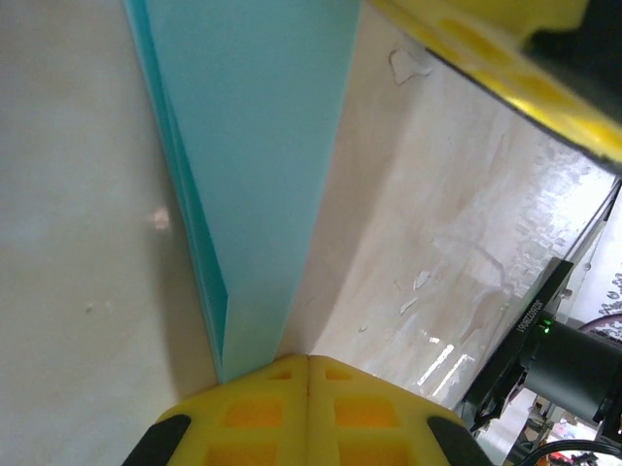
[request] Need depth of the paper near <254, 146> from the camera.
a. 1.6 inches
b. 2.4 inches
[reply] b
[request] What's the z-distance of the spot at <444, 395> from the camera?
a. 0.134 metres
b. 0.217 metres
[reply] b
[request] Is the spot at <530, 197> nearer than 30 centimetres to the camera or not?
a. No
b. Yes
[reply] b
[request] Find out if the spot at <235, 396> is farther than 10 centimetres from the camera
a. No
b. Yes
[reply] a
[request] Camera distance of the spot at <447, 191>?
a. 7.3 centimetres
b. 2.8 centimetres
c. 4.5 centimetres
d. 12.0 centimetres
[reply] d
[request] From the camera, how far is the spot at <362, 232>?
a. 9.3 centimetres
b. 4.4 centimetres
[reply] a
